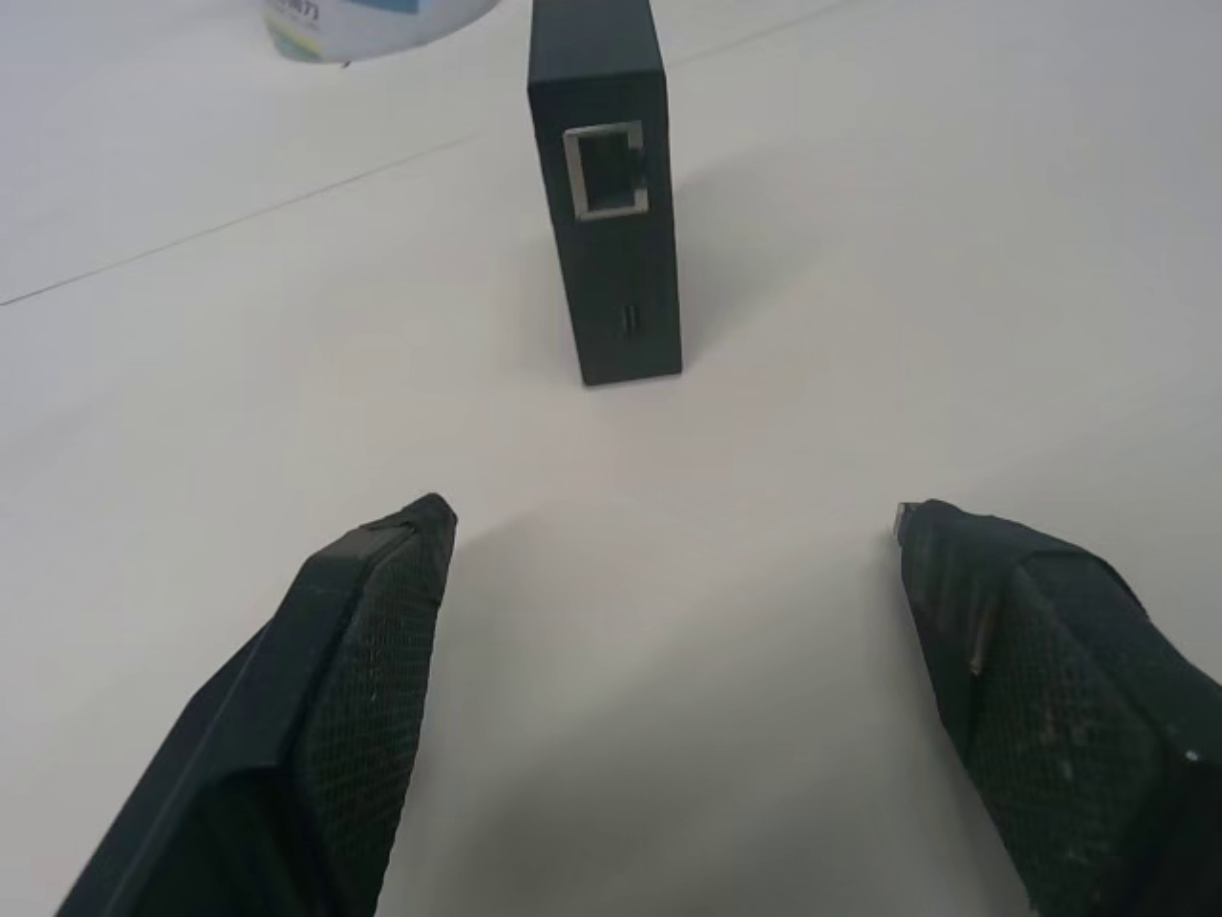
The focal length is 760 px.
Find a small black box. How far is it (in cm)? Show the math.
Pixel: (596, 58)
Endpoints: (546, 194), (671, 185)
Apparent size = √((671 - 546)² + (194 - 185)²) = 125 px
Physical size ≈ 1.8 cm
Depth = focal length × physical size / apparent size = 760 × 1.8 / 125 = 10.9 cm
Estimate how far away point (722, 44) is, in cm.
22.1
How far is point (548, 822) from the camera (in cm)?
8.7
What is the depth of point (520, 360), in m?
0.14
